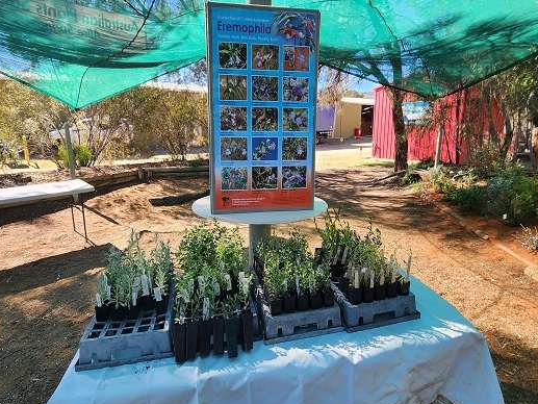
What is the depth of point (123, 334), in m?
1.506
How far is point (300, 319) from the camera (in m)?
1.669
